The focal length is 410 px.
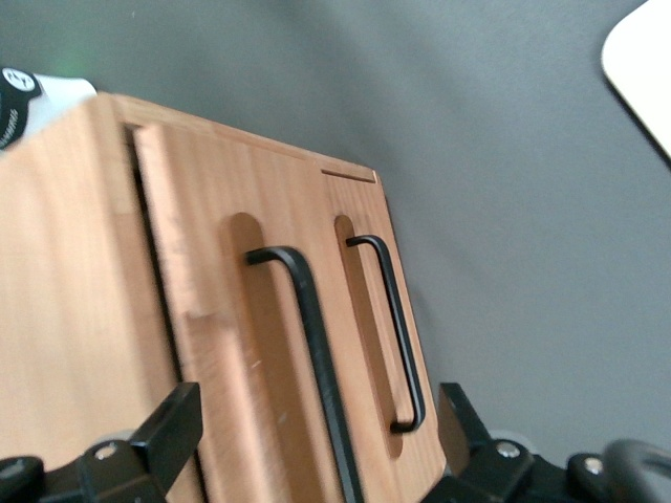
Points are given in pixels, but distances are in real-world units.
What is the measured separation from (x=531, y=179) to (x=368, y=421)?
0.27 meters

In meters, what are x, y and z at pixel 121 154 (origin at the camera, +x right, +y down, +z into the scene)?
(-0.108, -0.048, 0.197)

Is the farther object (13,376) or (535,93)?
(535,93)

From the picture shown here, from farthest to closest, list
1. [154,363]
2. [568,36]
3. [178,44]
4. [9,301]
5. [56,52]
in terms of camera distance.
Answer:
[56,52], [178,44], [568,36], [9,301], [154,363]

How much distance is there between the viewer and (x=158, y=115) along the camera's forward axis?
0.718ft

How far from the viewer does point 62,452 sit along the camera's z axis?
20.8 cm

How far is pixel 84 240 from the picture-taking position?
192 mm

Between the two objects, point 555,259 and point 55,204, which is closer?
point 55,204

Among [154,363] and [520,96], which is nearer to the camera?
[154,363]

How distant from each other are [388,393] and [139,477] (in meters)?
0.27

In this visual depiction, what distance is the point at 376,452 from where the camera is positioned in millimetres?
293

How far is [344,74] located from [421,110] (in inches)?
4.19

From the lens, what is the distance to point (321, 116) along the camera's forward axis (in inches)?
19.27

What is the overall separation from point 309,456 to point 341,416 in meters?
0.04

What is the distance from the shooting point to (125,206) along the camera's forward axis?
0.19m

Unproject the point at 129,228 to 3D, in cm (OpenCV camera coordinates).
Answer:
(-10.1, -1.1, 19.2)

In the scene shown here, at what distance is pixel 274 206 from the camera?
25.8cm

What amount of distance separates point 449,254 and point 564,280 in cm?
11.2

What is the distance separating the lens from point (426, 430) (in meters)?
0.39

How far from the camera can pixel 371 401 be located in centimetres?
30.6

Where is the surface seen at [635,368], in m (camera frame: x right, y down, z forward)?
(0.269, 0.106, 0.364)

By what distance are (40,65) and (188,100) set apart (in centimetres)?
39.3

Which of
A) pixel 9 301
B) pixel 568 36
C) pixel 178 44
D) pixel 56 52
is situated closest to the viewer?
pixel 9 301
